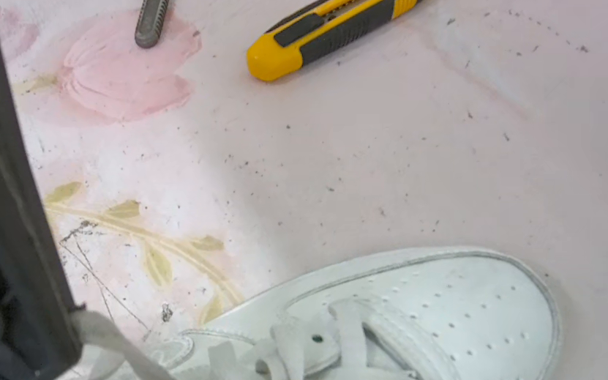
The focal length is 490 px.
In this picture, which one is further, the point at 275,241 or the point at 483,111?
the point at 483,111

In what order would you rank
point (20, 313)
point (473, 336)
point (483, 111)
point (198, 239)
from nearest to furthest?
point (20, 313) → point (473, 336) → point (198, 239) → point (483, 111)

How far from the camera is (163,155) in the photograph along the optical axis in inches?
12.16

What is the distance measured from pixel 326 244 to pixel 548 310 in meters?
0.103

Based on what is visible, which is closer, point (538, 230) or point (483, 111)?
point (538, 230)

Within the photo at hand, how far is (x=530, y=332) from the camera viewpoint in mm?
204

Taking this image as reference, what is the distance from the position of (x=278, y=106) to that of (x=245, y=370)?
207mm

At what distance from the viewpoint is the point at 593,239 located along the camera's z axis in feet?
0.957

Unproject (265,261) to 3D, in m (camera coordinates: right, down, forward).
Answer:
(-0.022, 0.036, 0.272)

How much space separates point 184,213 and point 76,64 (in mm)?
156

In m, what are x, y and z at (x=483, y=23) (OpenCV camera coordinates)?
(0.106, -0.095, 0.379)

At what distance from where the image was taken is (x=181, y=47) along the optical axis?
0.363 metres

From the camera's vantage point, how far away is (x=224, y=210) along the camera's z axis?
11.36 inches

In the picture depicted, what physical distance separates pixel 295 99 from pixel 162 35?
0.116 m

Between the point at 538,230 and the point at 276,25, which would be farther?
the point at 276,25

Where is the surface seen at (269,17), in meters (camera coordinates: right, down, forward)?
(-0.029, -0.114, 0.382)

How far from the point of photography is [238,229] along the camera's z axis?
282mm

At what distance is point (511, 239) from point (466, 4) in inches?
6.67

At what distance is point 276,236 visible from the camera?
0.281 metres

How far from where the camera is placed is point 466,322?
0.652 feet

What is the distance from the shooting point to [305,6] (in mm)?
359

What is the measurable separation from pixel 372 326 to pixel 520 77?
0.721ft

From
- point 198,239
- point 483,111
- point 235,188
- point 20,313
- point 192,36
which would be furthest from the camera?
point 192,36
